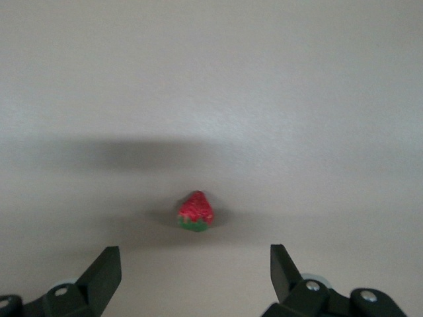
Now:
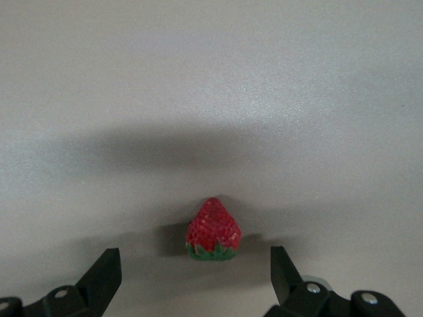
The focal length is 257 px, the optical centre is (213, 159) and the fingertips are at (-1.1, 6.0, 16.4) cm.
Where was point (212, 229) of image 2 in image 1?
[197, 209]
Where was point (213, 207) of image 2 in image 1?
[199, 196]
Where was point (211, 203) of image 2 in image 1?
[199, 193]
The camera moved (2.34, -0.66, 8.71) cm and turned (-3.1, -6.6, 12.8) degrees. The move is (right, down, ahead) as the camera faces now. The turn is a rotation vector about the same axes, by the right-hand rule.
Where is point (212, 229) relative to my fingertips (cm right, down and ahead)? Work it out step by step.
In image 1: (197, 209)
Lens distortion: small
Corrected for the turn = (197, 209) rotated by (3.1, 6.6, -12.8) degrees = (236, 194)
Shift in y = 194 − 229 = -35 px
Pixels from centre = 194 − 159 = 35 px
Depth = (focal length × move down − pixels from centre × move ahead) / shift = (257 × (-0.66) − 35 × 8.71) / (-35) = (-169.62 − 304.85) / (-35) = -474.47 / (-35) = 13.6 cm
Right of the camera = (x − centre x) × depth / focal length = (212 − 213) × 13.6 / 257 = -0.1 cm
Down from the camera = (y − centre y) × depth / focal length = (229 − 159) × 13.6 / 257 = 3.7 cm
From the fingertips = (right, down, depth) − fingertips = (-0.1, 3.7, 13.6) − (-1.1, 6.0, 16.4) = (1.0, -2.3, -2.8) cm
Between the fingers? no
